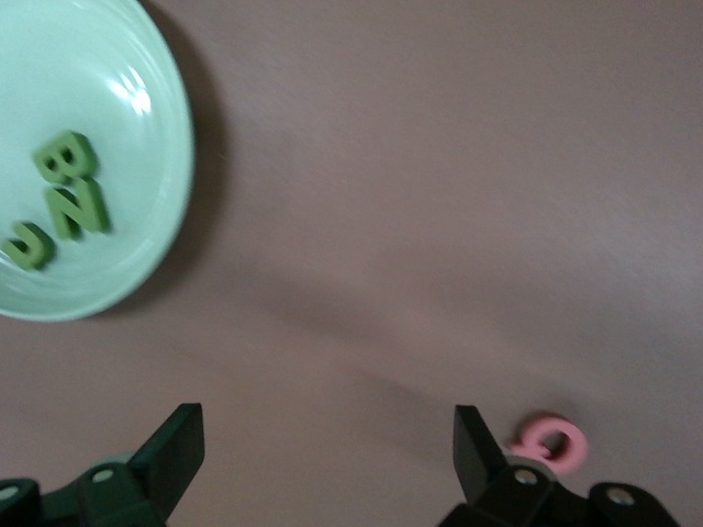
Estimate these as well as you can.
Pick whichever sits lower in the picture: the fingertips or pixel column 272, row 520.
Pixel column 272, row 520
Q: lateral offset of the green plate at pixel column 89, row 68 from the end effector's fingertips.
Left 13.9 cm
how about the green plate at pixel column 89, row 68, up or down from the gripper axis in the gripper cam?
Up
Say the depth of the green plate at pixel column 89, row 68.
23.7 cm
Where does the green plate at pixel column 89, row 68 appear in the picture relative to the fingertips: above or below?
Above
